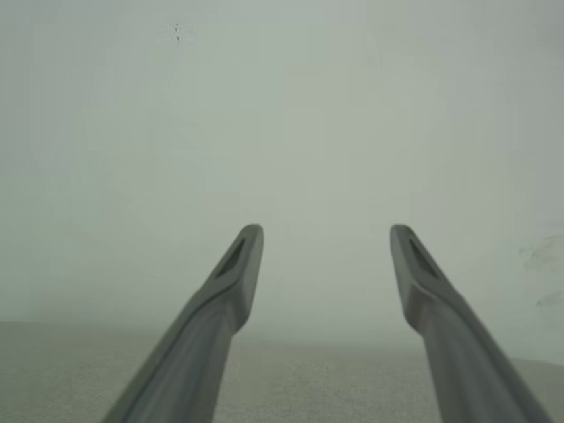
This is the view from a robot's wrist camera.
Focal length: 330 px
From where this photo was taken, how far away is the spot at pixel (215, 62) (centimetres)? Return JSON. -> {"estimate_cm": 59.6}
From where this photo was taken, how far away is the spot at pixel (275, 379) (centimetres)? Return JSON. -> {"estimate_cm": 41.2}
From where this photo was taken, how far away is the spot at pixel (360, 95) (centimetres)? Return JSON. -> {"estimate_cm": 53.6}
From where this photo was taken, how far away is the spot at pixel (250, 152) (centimetres)? Return JSON. -> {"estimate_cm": 61.2}
